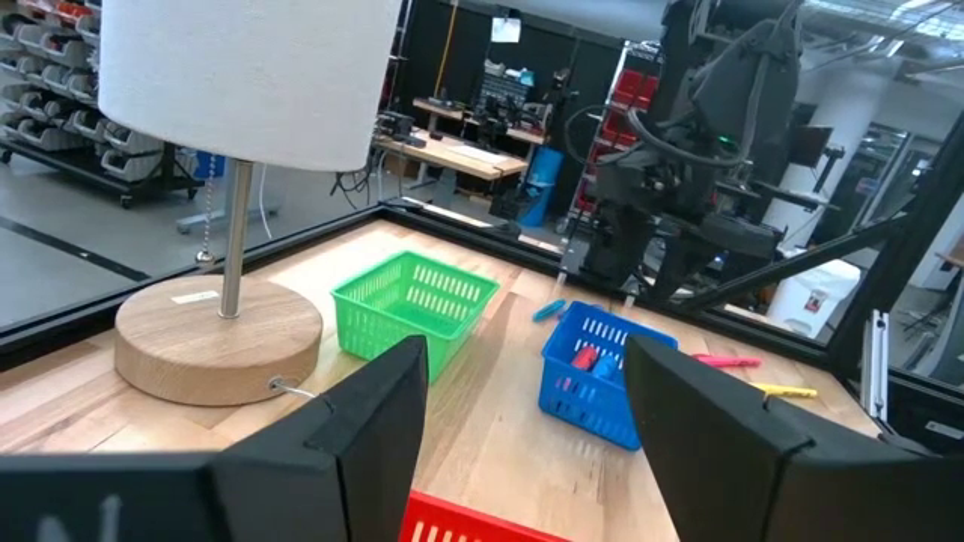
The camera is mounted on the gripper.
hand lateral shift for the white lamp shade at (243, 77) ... 14.2cm left.
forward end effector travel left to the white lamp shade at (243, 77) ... 18.5cm.
